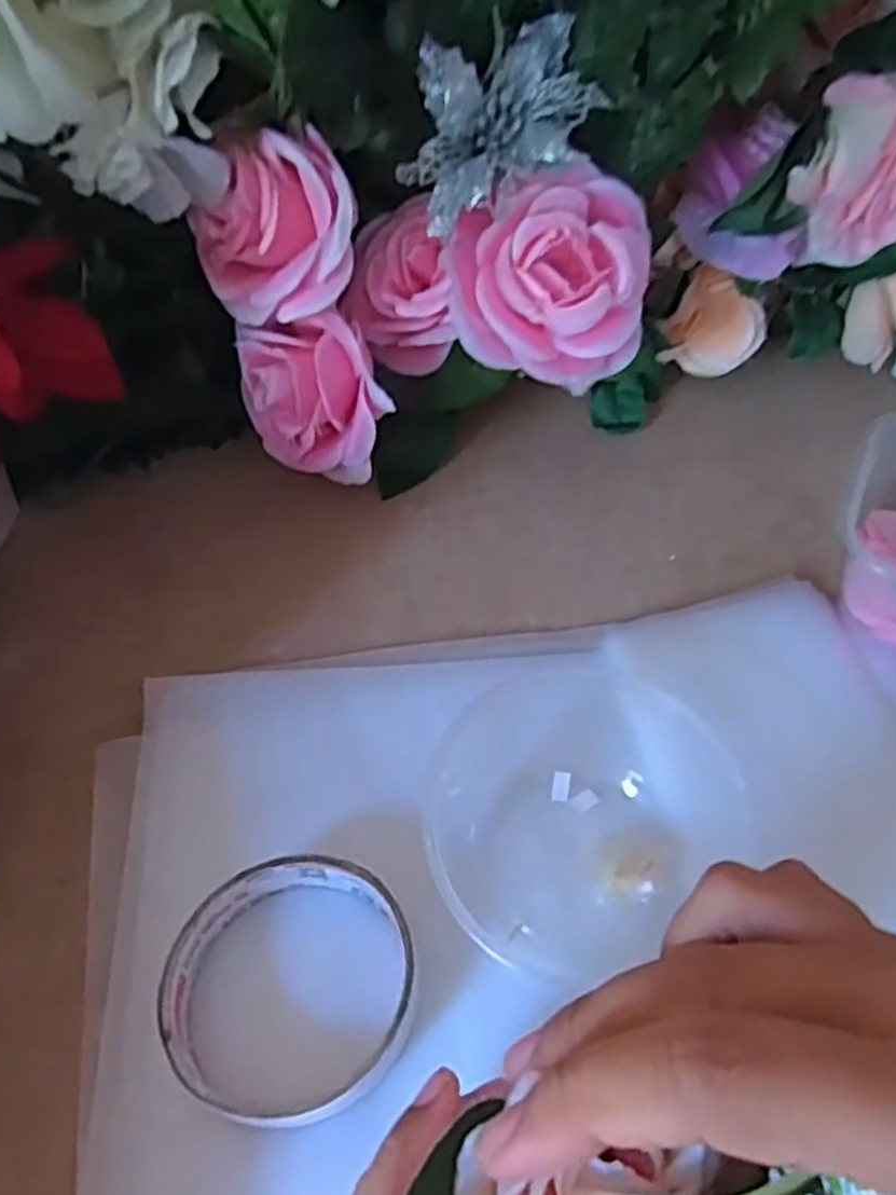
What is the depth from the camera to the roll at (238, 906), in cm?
29.4
